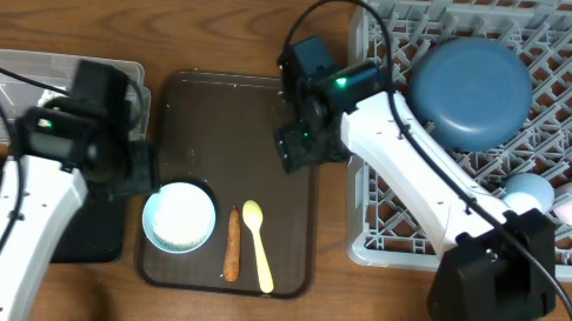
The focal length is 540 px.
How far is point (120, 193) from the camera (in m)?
0.672
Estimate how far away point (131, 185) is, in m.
0.667
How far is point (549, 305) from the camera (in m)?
0.472
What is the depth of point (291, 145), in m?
0.746
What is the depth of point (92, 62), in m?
0.569
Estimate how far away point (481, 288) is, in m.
0.439
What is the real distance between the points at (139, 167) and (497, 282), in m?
0.408
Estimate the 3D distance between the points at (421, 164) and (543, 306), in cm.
16.1
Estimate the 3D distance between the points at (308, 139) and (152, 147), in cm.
20.5
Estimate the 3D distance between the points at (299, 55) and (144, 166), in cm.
23.2
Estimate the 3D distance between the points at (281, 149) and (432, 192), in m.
0.306
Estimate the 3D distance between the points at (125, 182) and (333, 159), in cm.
28.9
